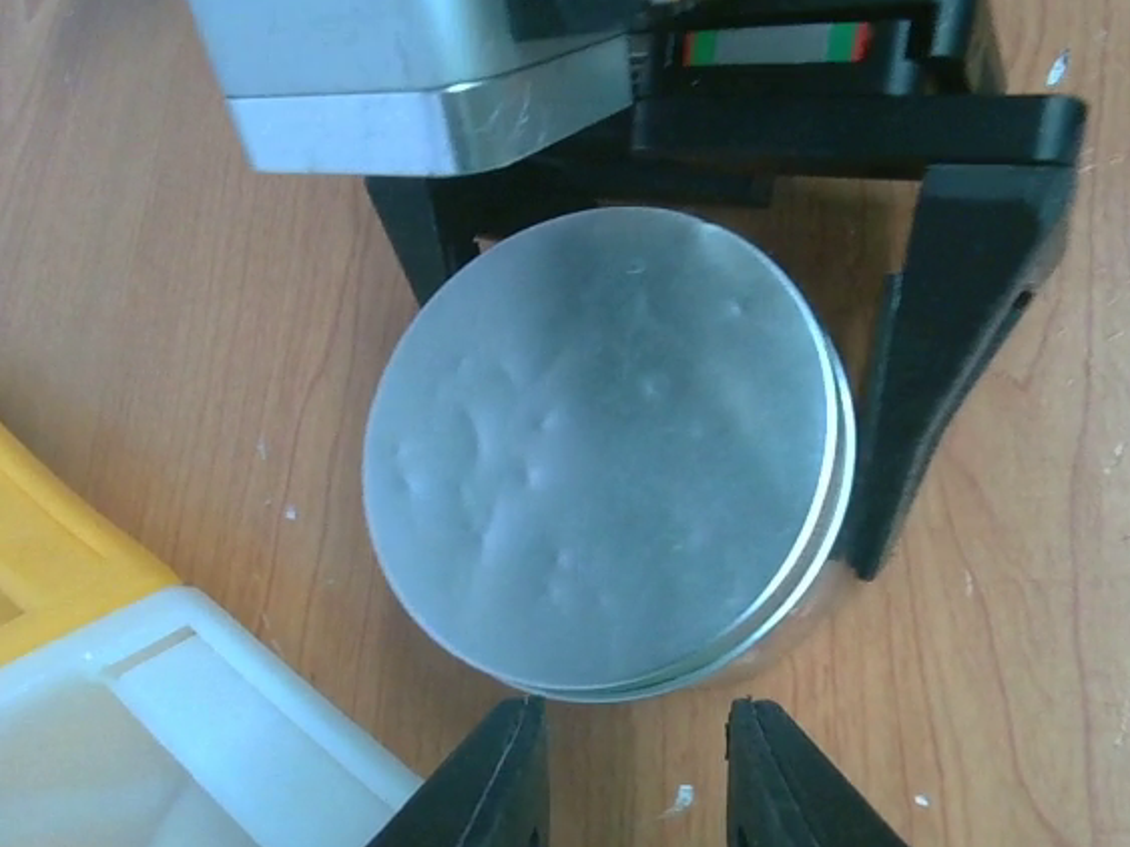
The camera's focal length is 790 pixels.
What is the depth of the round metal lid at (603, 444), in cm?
12.7
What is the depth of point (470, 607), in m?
0.127
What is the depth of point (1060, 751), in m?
0.152
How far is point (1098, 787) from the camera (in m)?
0.149
